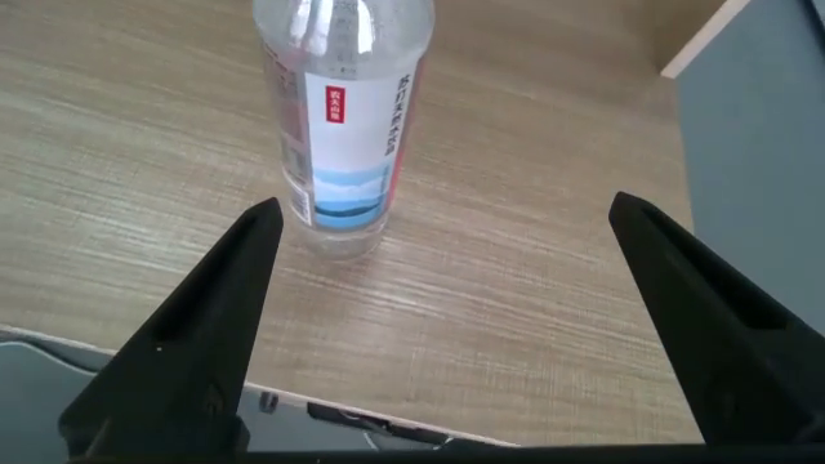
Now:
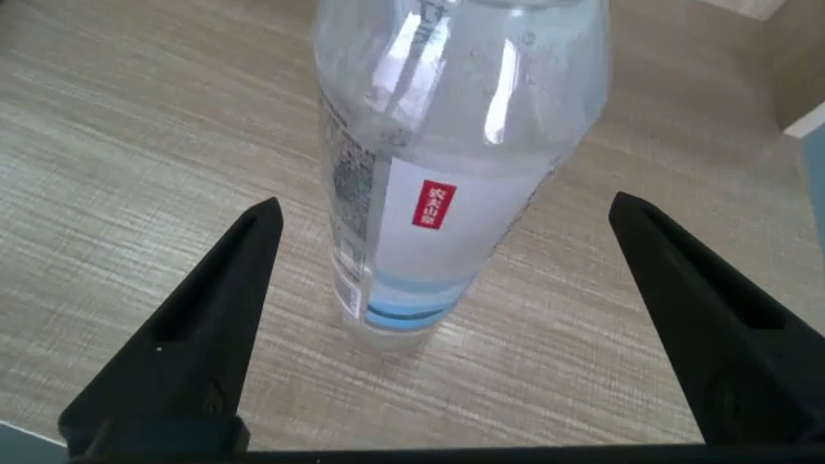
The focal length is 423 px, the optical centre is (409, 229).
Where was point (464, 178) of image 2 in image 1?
[349, 80]
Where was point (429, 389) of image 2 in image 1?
[376, 286]
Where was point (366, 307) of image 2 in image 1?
[314, 209]
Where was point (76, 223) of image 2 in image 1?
[70, 182]
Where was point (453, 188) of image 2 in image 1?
[343, 89]
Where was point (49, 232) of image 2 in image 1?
[48, 190]
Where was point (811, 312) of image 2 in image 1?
[676, 212]
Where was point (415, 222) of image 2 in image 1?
[328, 119]
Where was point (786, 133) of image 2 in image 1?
[663, 74]
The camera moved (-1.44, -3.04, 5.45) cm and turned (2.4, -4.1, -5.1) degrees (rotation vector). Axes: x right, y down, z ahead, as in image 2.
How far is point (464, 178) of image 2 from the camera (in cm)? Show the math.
Same point in image 1: (349, 80)
Lens distortion: small
Without the rotation = (349, 80) rotated by (-2.4, 4.1, 5.1) degrees = (393, 97)
Disparity in y = 97 − 178 = -81 px
Pixels from centre = 97 − 229 = -132 px
Depth = (focal length × move down − pixels from centre × move ahead) / disparity = (423 × (-3.04) − (-132) × 5.45) / (-81) = (-1285.92 − (-719.4)) / (-81) = -566.52 / (-81) = 7.0 cm
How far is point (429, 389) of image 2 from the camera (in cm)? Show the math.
Same point in image 1: (376, 286)
Lens distortion: small
Without the rotation = (376, 286) rotated by (-2.4, 4.1, 5.1) degrees = (400, 302)
Disparity in y = 302 − 389 = -87 px
Pixels from centre = 302 − 229 = 73 px
Depth = (focal length × move down − pixels from centre × move ahead) / disparity = (423 × (-3.04) − 73 × 5.45) / (-87) = (-1285.92 − 397.85) / (-87) = -1683.77 / (-87) = 19.4 cm
